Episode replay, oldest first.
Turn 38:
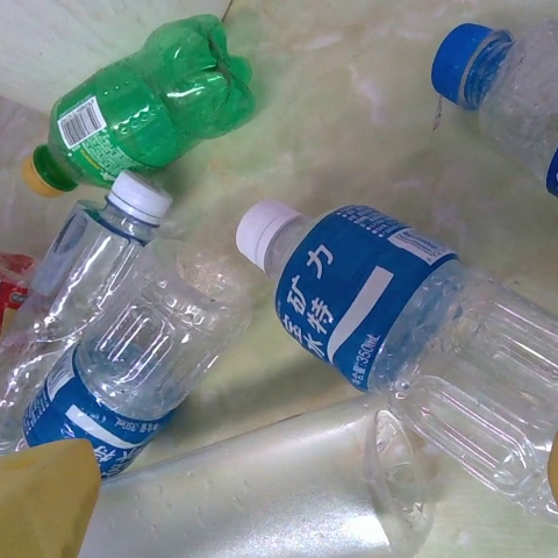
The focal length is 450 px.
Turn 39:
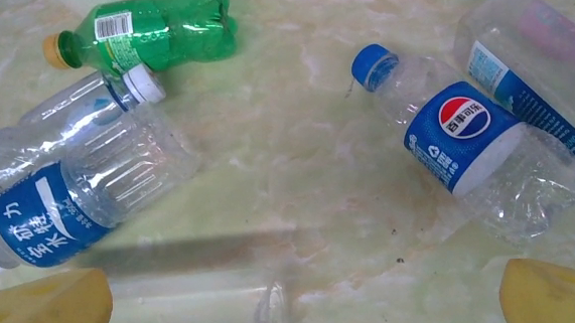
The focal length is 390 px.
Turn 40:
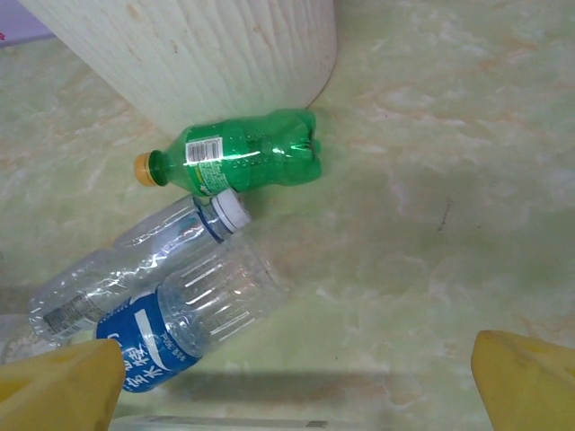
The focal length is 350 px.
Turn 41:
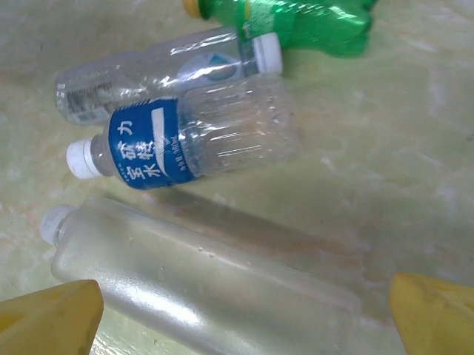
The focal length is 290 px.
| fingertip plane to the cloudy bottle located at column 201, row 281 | 0.044 m. |
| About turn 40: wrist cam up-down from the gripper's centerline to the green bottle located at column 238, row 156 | 0.002 m up. |
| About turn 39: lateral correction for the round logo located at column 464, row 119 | Right. |
